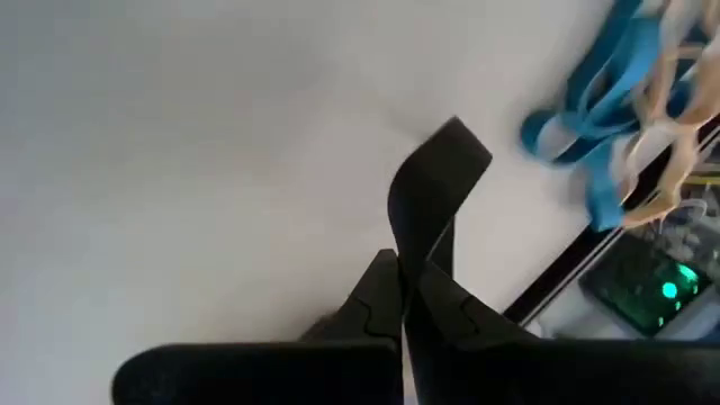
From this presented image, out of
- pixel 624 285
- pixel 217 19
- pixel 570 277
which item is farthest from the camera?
pixel 624 285

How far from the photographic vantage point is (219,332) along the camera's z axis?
21.6cm

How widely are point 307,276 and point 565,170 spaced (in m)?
0.205

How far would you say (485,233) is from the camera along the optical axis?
0.275 metres

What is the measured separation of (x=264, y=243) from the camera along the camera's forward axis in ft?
0.648

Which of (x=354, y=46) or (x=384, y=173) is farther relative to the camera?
(x=384, y=173)

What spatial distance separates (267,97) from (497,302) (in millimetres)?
274

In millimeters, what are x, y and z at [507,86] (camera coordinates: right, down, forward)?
(82, -69, 212)

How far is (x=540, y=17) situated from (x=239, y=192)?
184 mm

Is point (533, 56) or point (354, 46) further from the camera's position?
point (533, 56)

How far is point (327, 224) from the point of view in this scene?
8.24 inches

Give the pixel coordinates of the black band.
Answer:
[433,185]

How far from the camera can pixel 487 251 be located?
0.287 m

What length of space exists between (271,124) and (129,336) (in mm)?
136

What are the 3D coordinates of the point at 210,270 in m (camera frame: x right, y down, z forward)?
(-0.081, 0.035, 0.192)

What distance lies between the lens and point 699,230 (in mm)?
2410

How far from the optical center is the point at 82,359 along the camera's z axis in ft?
0.609

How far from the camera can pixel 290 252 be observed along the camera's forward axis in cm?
20.8
